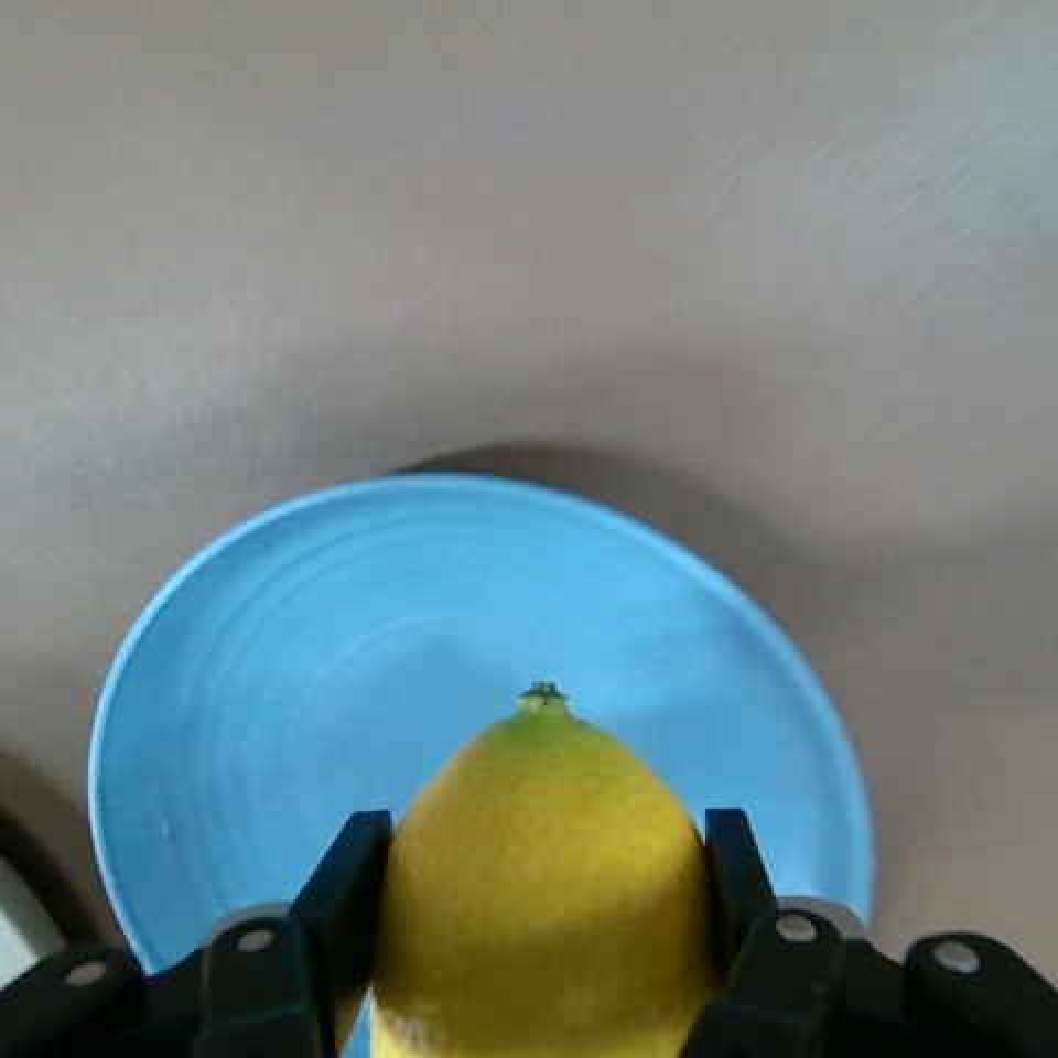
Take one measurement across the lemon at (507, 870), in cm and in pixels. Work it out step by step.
Actual size ≈ 5.1 cm
Opposite edges: (386, 870), (704, 870)
Size in pixels = 704 - 386 = 318 px
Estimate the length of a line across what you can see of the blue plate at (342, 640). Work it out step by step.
Actual size ≈ 18.5 cm
Opposite edges: (93, 735), (816, 683)
Size in pixels = sqrt((816 - 93)^2 + (735 - 683)^2) = 725 px
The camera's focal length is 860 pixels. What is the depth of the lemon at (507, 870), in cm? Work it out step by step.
Distance = focal length * actual size / size in pixels = 860 * 5.1 / 318 = 13.8 cm
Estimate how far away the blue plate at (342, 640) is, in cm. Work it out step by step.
Distance = focal length * actual size / size in pixels = 860 * 18.5 / 725 = 21.9 cm
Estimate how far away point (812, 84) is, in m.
0.187
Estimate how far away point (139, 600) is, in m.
0.238
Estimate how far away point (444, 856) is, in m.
0.134
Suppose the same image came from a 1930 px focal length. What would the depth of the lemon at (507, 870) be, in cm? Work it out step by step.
Distance = focal length * actual size / size in pixels = 1930 * 5.1 / 318 = 31.0 cm
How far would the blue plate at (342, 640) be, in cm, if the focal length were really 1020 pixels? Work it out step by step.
Distance = focal length * actual size / size in pixels = 1020 * 18.5 / 725 = 26.0 cm
